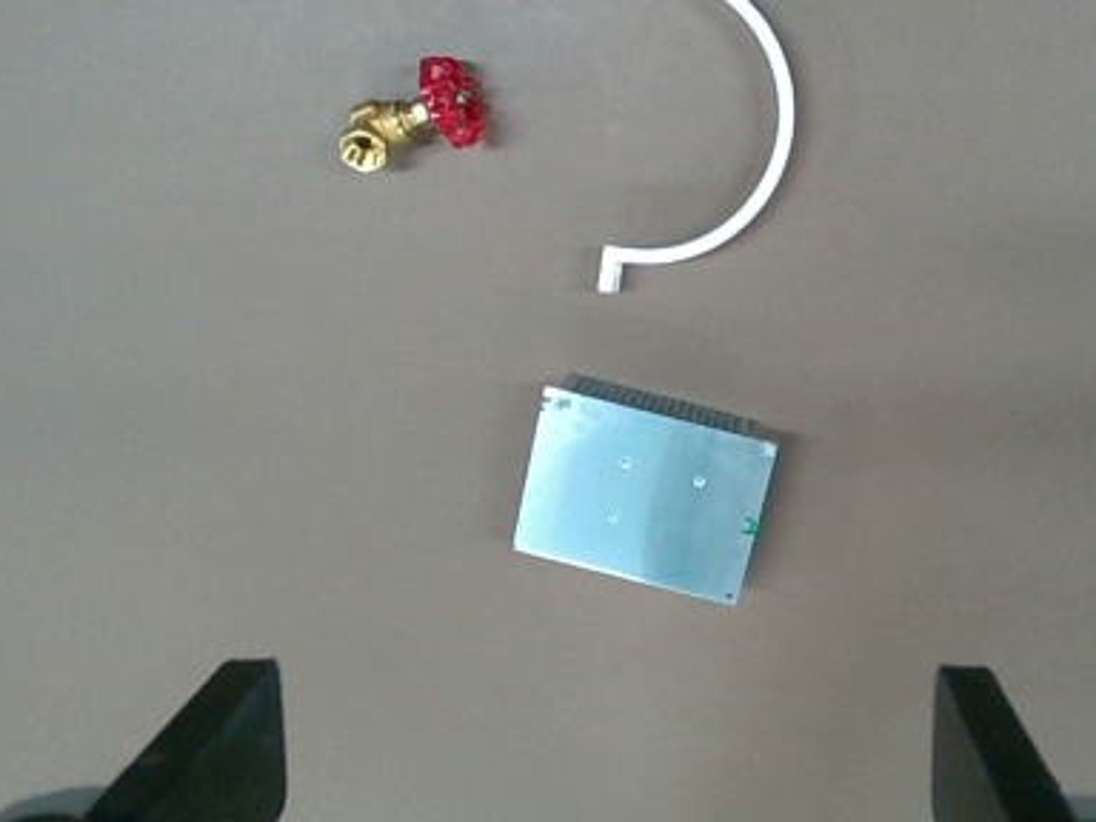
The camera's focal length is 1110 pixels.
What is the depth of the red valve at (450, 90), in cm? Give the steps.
True size: about 4.9 cm
Opposite edges: (437, 57), (472, 144)
Size in the image = sqrt((472 - 437)^2 + (144 - 57)^2) = 94 px
Distance from the camera = focal length * true size / size in the image = 1110 * 4.9 / 94 = 57.9 cm
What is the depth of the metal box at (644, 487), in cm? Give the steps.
True size: about 12.9 cm
Opposite edges: (533, 459), (760, 517)
Size in the image = sqrt((760 - 533)^2 + (517 - 459)^2) = 234 px
Distance from the camera = focal length * true size / size in the image = 1110 * 12.9 / 234 = 61.2 cm
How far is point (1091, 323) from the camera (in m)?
0.604
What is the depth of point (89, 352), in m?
0.663
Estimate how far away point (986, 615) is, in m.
0.639
